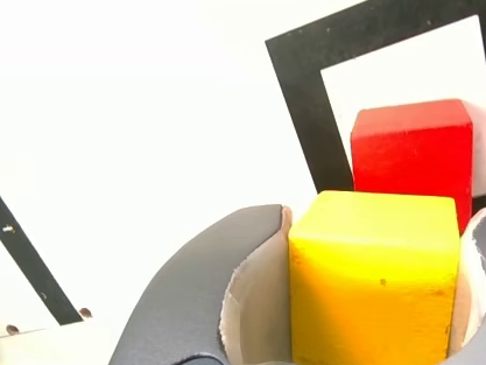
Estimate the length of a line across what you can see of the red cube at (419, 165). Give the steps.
True size ≈ 4.0 cm
Edges: (352, 165), (472, 165)
Apparent size = 472 - 352 = 120 px
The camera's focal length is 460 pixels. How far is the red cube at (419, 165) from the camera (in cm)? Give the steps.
Distance from the camera = focal length · true size / apparent size = 460 · 4.0 / 120 = 15.3 cm
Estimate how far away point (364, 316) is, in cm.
10.6
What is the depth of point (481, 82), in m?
0.17
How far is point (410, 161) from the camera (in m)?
0.15
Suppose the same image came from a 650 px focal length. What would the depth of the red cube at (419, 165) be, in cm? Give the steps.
Distance from the camera = focal length · true size / apparent size = 650 · 4.0 / 120 = 21.7 cm
